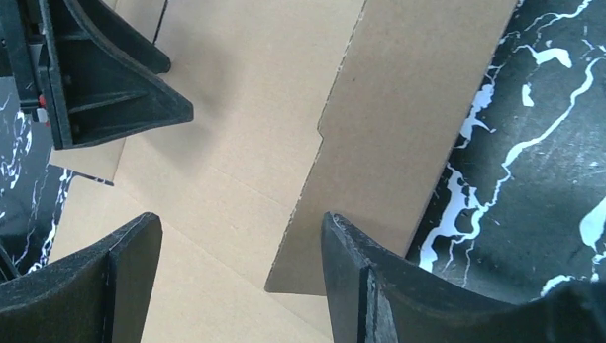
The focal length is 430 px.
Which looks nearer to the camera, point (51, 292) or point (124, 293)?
point (51, 292)

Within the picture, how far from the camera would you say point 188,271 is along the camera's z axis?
32.4 centimetres

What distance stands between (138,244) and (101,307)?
3.0 centimetres

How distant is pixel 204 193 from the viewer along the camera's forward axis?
0.32 meters

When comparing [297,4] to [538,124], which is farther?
[297,4]

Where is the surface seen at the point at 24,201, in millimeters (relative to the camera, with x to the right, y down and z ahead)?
(-319, 35, 459)

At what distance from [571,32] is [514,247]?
0.10 meters

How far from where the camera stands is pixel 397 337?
7.2cm

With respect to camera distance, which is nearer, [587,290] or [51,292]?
[587,290]

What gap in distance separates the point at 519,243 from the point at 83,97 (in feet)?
0.79

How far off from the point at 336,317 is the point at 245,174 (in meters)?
0.19

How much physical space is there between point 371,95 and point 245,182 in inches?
5.92

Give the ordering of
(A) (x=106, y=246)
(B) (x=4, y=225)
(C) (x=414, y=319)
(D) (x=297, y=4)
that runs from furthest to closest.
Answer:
(B) (x=4, y=225), (D) (x=297, y=4), (A) (x=106, y=246), (C) (x=414, y=319)

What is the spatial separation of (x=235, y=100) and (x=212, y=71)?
33mm

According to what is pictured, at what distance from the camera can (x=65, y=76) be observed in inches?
8.67

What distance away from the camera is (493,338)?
0.05m

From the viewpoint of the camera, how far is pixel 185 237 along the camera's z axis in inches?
12.89

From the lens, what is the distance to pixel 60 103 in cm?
21.5

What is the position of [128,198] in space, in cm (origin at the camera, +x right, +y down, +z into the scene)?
(-15.4, 2.4, 36.5)

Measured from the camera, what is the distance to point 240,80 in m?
0.31

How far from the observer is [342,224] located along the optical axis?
12.9 cm

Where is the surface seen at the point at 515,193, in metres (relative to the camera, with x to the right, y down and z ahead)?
(0.102, 0.011, 0.218)

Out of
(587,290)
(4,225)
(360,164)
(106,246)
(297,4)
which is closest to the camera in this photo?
(587,290)
